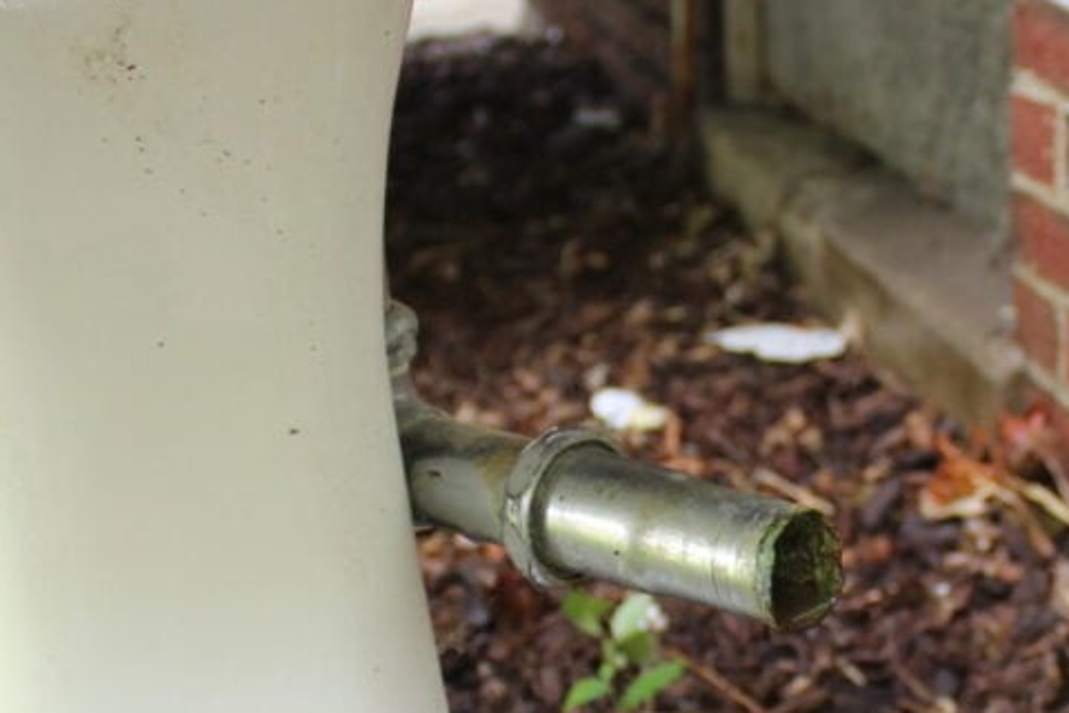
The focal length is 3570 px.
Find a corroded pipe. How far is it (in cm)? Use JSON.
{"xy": [610, 514], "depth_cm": 111.4}
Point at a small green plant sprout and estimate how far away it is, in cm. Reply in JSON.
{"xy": [618, 709], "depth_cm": 164.0}
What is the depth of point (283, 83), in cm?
106.6
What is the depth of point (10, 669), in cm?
112.8
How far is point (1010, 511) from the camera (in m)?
1.805
